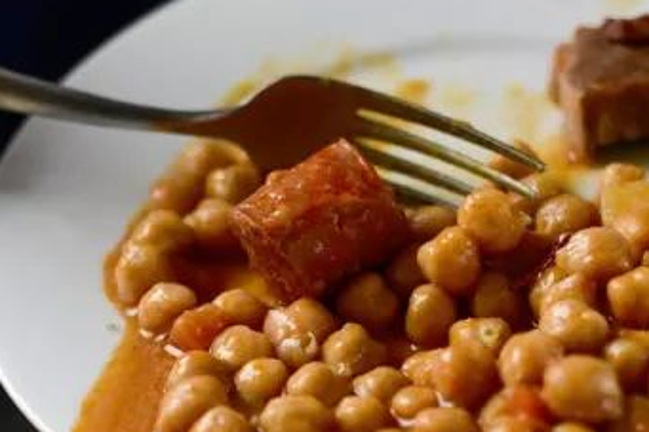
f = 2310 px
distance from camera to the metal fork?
53.8 cm.
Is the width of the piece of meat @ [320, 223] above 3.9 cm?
No.
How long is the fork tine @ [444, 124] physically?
4.7 cm.
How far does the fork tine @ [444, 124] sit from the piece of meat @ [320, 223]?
4.9 cm.
